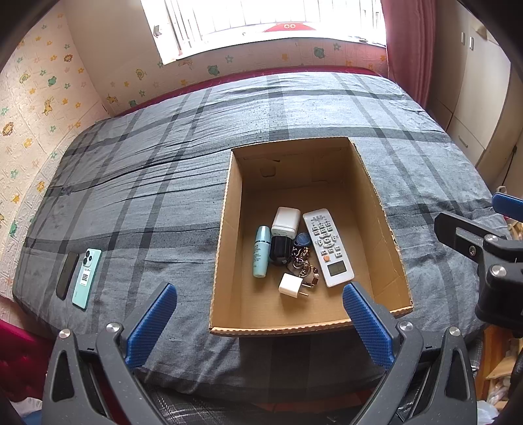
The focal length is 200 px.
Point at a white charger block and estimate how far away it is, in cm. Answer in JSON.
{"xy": [286, 222], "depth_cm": 33.8}
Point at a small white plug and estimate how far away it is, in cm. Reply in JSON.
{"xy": [292, 285], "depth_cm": 28.0}
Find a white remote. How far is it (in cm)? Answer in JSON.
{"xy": [328, 247], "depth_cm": 30.6}
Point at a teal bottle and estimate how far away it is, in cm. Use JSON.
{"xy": [261, 251], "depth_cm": 32.0}
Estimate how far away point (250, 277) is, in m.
0.325
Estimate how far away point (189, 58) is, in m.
0.926
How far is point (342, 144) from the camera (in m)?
0.320
